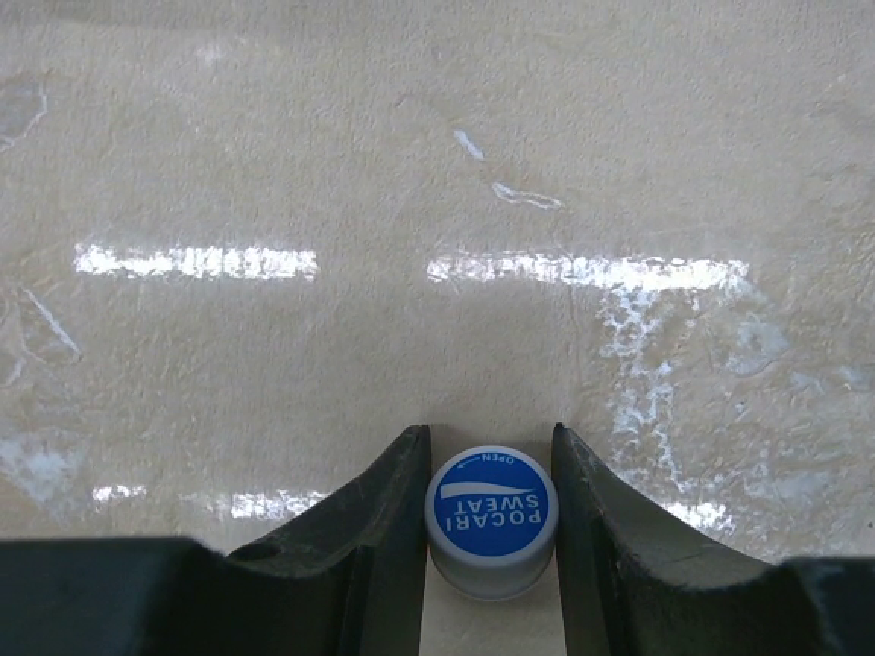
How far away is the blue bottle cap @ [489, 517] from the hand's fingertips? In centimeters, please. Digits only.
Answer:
2.9
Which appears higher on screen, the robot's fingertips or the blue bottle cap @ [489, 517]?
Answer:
the robot's fingertips
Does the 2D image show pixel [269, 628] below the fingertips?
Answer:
yes
